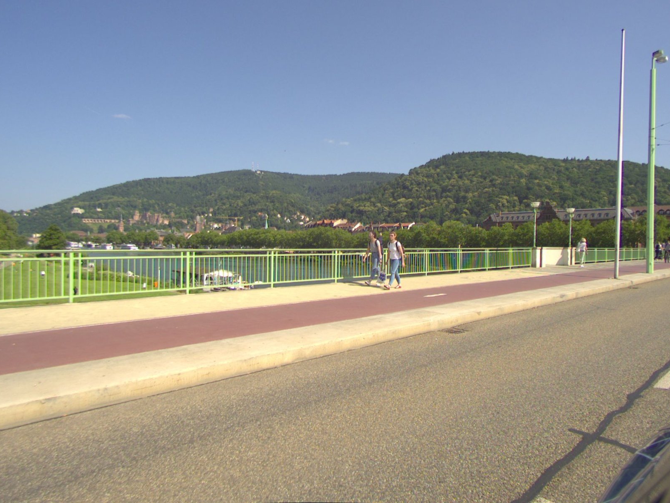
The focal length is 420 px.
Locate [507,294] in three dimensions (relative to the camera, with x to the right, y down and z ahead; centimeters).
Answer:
(450, 108, 1113)

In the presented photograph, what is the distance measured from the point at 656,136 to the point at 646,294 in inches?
496

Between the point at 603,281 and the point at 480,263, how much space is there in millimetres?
5105

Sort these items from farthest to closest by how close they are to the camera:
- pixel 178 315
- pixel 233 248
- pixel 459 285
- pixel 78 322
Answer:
pixel 459 285, pixel 233 248, pixel 178 315, pixel 78 322

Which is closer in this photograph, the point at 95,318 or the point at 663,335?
the point at 95,318

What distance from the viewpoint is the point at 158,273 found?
9354 millimetres

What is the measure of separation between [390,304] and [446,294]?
2392 millimetres

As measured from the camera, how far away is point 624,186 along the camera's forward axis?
17.7 m

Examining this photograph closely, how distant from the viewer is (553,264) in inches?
999

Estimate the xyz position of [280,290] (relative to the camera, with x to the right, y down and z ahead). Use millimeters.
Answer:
(-1428, 972, 10816)

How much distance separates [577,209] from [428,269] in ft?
51.7

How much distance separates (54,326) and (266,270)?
18.8 ft

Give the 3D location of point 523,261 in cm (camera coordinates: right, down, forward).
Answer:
(987, 48, 2239)

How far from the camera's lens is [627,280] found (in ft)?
53.5

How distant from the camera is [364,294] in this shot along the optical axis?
10260mm

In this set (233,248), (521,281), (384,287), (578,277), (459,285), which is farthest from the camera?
(578,277)

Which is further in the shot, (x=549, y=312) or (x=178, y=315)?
(x=549, y=312)

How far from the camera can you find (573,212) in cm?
2695

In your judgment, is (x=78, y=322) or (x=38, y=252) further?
(x=38, y=252)

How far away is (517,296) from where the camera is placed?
34.8ft

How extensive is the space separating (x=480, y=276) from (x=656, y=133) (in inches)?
537

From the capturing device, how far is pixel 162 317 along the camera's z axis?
6.90 m

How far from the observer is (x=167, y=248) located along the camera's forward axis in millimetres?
9418
